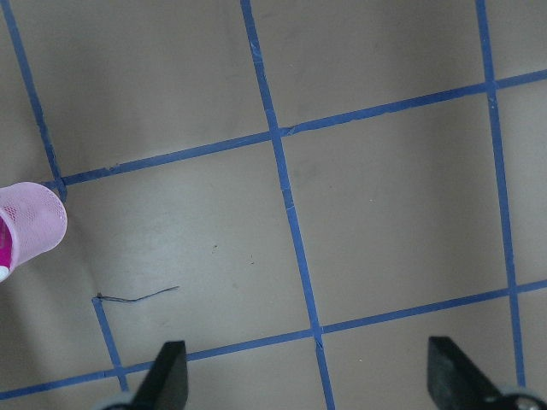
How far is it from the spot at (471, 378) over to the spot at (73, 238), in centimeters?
My estimate is 44 cm.
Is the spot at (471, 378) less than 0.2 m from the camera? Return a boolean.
true
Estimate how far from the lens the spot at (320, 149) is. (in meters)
The camera is 0.44 m from the spot at (320, 149).
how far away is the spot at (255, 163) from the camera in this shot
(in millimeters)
The spot at (255, 163) sits about 438 mm away.
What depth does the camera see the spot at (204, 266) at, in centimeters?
Somewhere near 46 cm.
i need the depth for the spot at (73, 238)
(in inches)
The camera is 18 in from the spot at (73, 238).
